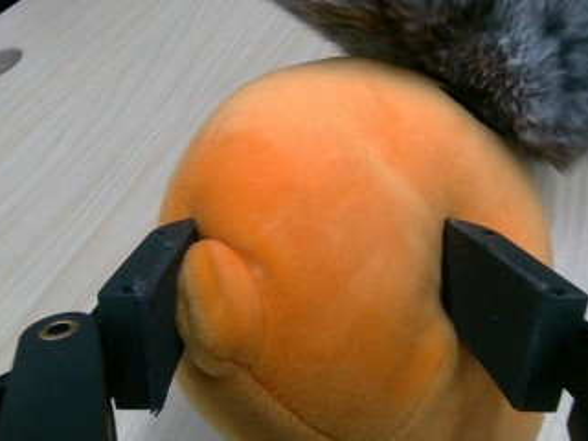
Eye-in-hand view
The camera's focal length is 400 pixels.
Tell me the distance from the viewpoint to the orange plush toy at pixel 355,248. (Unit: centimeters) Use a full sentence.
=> The orange plush toy at pixel 355,248 sits 8.2 centimeters from the camera.
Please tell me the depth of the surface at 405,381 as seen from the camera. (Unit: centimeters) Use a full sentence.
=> The surface at 405,381 lies at roughly 8.1 centimeters from the camera.
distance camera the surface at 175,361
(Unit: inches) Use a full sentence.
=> Relative to the camera, the surface at 175,361 sits at a depth of 3.2 inches.
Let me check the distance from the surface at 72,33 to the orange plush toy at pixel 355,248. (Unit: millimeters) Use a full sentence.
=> The orange plush toy at pixel 355,248 lies at a distance from the surface at 72,33 of about 402 millimeters.
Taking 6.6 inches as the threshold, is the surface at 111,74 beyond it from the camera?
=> yes
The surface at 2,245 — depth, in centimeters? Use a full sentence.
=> Looking through the camera, the surface at 2,245 is about 22.0 centimeters away.
